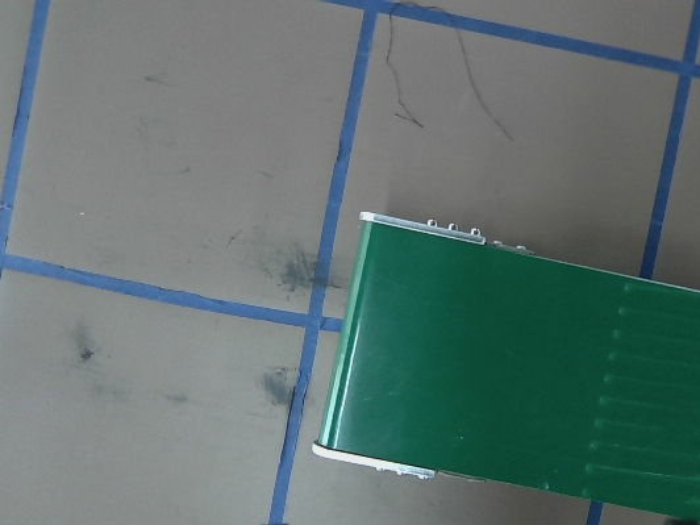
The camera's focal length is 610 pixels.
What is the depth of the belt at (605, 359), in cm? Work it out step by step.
Physical size ≈ 14.6 cm
Edges: (579, 497), (621, 276)
Size in pixels = √((621 − 579)² + (497 − 276)²) = 225 px
Depth = focal length × physical size / size in pixels = 610 × 14.6 / 225 = 39.6 cm
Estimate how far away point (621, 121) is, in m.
0.460
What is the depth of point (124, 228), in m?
0.457
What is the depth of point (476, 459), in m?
0.395
